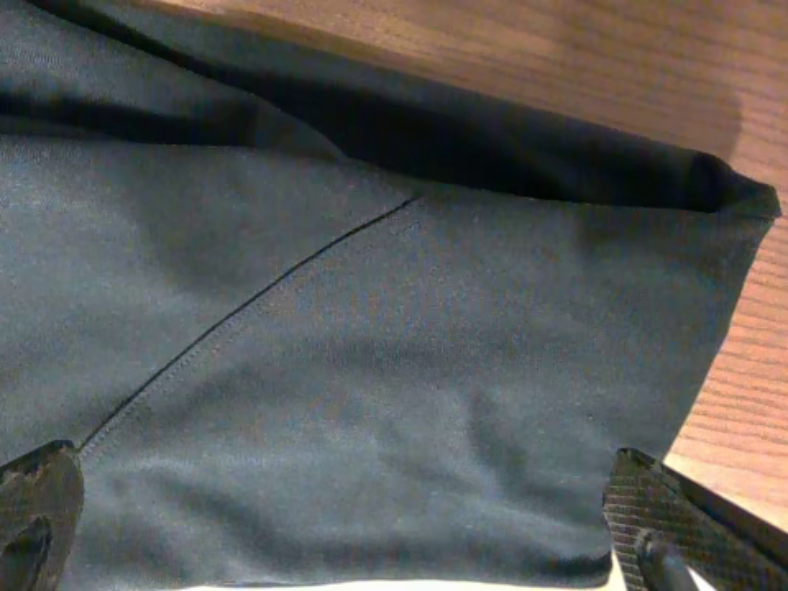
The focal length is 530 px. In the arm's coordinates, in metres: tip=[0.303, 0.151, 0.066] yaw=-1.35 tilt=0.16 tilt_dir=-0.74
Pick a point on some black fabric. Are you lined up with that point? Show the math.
Black fabric: pixel (314, 329)
Going straight down, the gripper lands at: (313, 329)
Gap right in the image: about 0.001 m
Gap up in the image: about 0.000 m
Image right, in the arm's axes = (cos(yaw), sin(yaw)) = (cos(-1.35), sin(-1.35)) = (0.219, -0.976)
Image up, in the arm's axes = (-sin(yaw), cos(yaw)) = (0.976, 0.219)
Move = gap right * image right + gap up * image up = 0.001 * (0.219, -0.976) + 0.000 * (0.976, 0.219) = (0.000, -0.001) m
New position = tip + move = (0.303, 0.151) + (0.000, -0.001) = (0.303, 0.150) m
Distance to move = sqrt(0.000^2 + (-0.001)^2) = 0.001 m
Lined up (within 0.02 m)? 0.001 < 0.02, so yes
